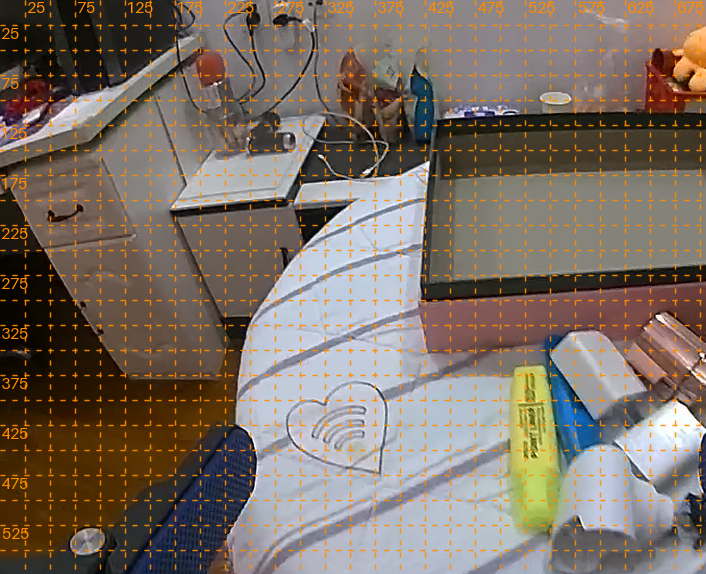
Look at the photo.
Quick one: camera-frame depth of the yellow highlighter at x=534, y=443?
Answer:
27.2cm
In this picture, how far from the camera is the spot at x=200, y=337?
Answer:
131.8cm
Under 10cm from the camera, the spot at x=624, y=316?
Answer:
nope
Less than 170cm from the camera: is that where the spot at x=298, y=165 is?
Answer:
yep
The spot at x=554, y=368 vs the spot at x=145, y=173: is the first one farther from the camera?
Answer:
nope
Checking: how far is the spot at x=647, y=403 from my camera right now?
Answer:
28.0cm
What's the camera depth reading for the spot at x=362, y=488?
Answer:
28.8cm
